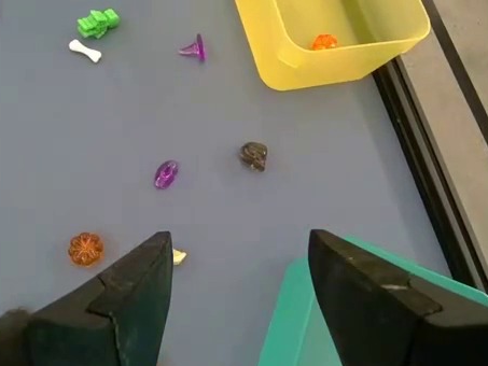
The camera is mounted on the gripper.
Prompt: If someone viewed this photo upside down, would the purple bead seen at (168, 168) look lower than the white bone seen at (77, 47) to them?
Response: No.

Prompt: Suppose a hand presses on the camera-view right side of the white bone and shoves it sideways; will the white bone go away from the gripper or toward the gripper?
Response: Away from the gripper.

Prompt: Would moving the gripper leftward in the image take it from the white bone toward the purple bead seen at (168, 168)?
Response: No.

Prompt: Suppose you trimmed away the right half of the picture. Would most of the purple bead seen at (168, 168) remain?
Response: Yes.

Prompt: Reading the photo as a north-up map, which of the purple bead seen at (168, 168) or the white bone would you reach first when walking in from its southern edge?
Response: The purple bead.

